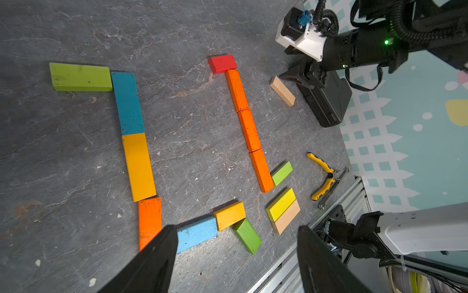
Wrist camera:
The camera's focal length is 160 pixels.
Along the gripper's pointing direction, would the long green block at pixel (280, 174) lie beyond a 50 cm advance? no
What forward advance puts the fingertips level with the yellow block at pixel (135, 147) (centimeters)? 14.7 cm
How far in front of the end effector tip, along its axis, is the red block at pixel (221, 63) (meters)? 0.327 m
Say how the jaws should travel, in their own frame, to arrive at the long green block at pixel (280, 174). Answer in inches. 4.3 in right, then 6.1 in down, then 10.2 in forward
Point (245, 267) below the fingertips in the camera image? yes
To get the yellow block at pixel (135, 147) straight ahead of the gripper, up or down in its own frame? down
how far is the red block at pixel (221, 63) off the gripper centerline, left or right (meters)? 0.030 m left
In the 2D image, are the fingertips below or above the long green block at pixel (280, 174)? below
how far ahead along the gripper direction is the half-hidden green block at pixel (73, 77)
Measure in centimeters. 16.4 cm
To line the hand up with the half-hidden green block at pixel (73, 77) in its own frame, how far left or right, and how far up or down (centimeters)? 21.2 cm left, then 6.2 cm up
